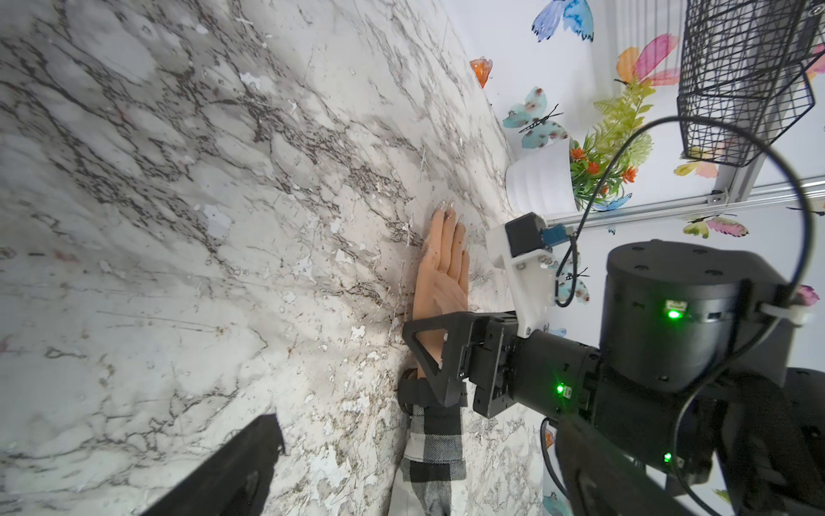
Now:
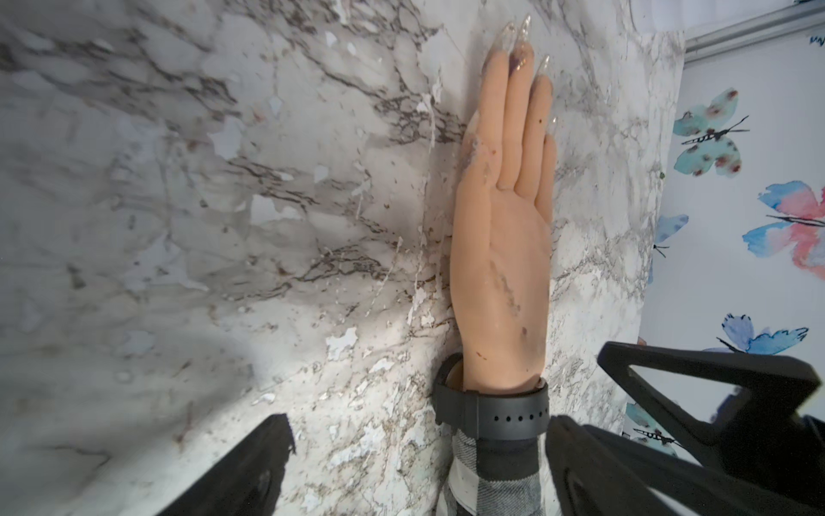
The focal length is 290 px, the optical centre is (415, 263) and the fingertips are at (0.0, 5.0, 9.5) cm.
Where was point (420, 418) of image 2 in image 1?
[389, 404]
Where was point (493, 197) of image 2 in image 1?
[435, 273]
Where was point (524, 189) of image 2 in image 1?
[452, 274]
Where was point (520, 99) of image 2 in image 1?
[449, 231]
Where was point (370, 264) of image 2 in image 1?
[375, 295]
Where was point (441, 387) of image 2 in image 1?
[404, 380]
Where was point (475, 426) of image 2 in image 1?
[424, 399]
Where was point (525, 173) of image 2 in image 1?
[452, 265]
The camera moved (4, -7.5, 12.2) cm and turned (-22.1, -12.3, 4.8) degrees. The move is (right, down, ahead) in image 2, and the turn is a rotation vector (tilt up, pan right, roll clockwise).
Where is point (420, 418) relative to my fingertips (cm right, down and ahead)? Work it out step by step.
Match in image 1: (389, 404)
Lens distortion: small
With the camera's turn undone = (389, 404) rotated by (22.1, 12.3, -4.8) degrees = (458, 282)
Parallax in y = 282 - 418 = -136 px
Pixels from centre = 282 - 263 = 19 px
Depth = (focal length * move down - pixels from centre * move ahead) / parallax = (290 * (-7.5) - 19 * 12.2) / (-136) = (-2175 - 231.8) / (-136) = -2406.8 / (-136) = 17.7 cm
Right of the camera ~ 0.3 cm
Down from the camera ~ 8.9 cm
Offset = (right, down, depth) - fingertips = (0.3, 8.9, 17.7) - (0.0, 5.0, 9.5) = (0.3, 3.9, 8.2) cm
Would closing now pinch that exact spot? no
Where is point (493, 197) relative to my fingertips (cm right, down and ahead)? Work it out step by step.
Match in image 1: (435, 273)
Lens distortion: small, but non-square pixels can throw off triangulation
Depth by eye ~ 15.7 cm
Right of the camera ~ 4.2 cm
Down from the camera ~ -3.3 cm
Offset = (right, down, depth) - fingertips = (4.2, -3.3, 15.7) - (0.0, 5.0, 9.5) = (4.2, -8.3, 6.2) cm
Would closing now pinch that exact spot? no
